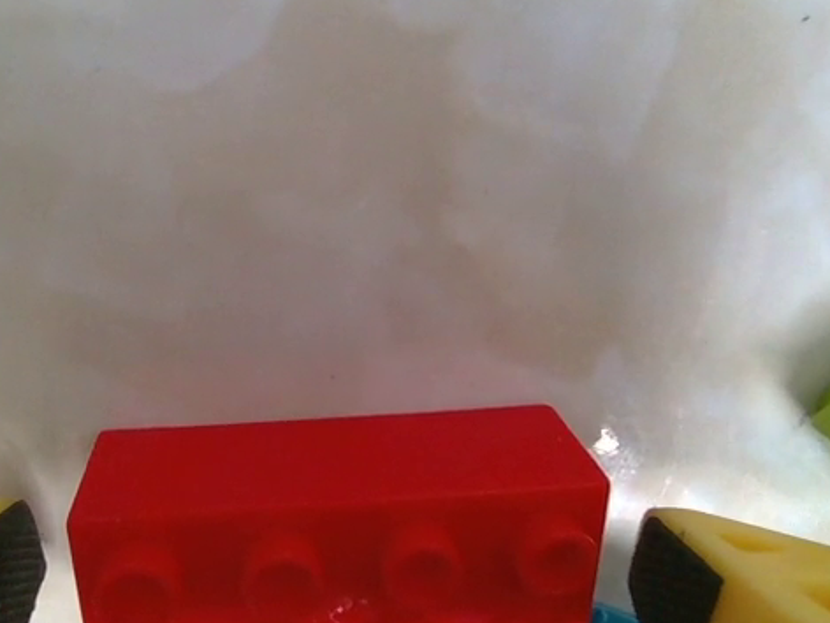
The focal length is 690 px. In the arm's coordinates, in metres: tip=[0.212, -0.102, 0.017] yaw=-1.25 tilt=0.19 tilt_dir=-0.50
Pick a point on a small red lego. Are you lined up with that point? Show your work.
Small red lego: pixel (400, 557)
Going straight down, the gripper lands at: (333, 538)
Offset right in the picture ≈ 0.005 m
Offset up in the picture ≈ 0.009 m, after correcting for the viewing angle (in raw pixels, the point is below the landing spot)
Picture right, in the arm's axes = (cos(yaw), sin(yaw)) = (cos(-1.25), sin(-1.25)) = (0.315, -0.949)
Picture up, in the arm's axes = (-sin(yaw), cos(yaw)) = (0.949, 0.315)
Move = offset right × picture right + offset up × picture up = 0.005 × (0.315, -0.949) + 0.009 × (0.949, 0.315) = (0.010, -0.002) m
Target = tip + move = (0.212, -0.102) + (0.010, -0.002) = (0.222, -0.104) m
Length of the move = √(0.010² + (-0.002)²) = 0.010 m
Lined up (within 0.02 m)? 0.010 < 0.02, so yes
